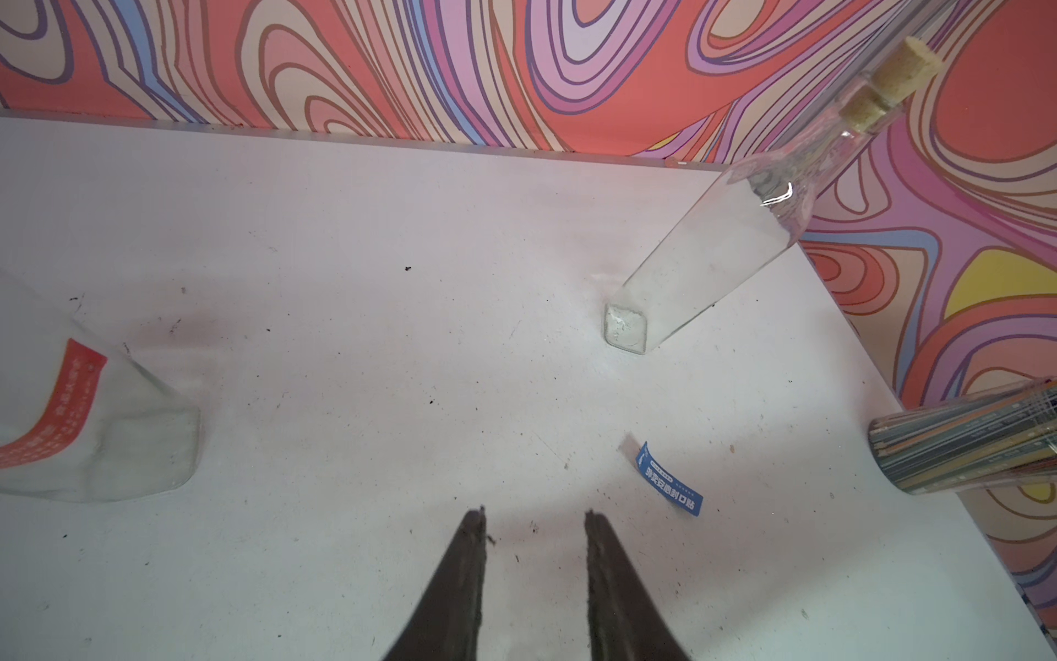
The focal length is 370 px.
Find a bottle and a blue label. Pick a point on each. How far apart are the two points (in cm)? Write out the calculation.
Bottle: at (750, 216), depth ≈ 24.3 cm
Blue label: at (673, 489), depth ≈ 33.5 cm
Gap in the image plane ≈ 20.7 cm
Depth gap = 33.5 - 24.3 = 9.2 cm
Distance = √(gap in the image plane² + depth gap²) = √(20.7² + 9.2²) = 22.7 cm
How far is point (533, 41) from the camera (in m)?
0.409
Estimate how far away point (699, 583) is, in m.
0.311
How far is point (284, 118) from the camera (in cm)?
39.2
